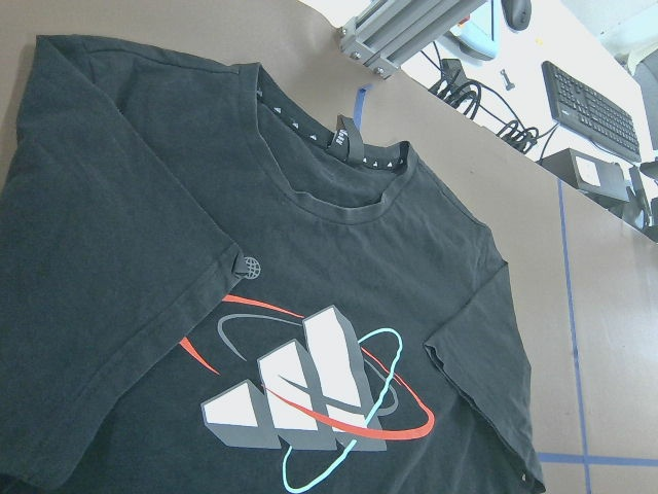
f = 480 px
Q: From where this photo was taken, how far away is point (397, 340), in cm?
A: 44.4
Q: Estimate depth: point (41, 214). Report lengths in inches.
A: 11.5
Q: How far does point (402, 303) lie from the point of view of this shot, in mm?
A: 460
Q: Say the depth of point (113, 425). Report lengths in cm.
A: 28.6
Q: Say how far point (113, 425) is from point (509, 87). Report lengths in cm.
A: 91.7
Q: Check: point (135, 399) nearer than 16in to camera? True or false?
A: true
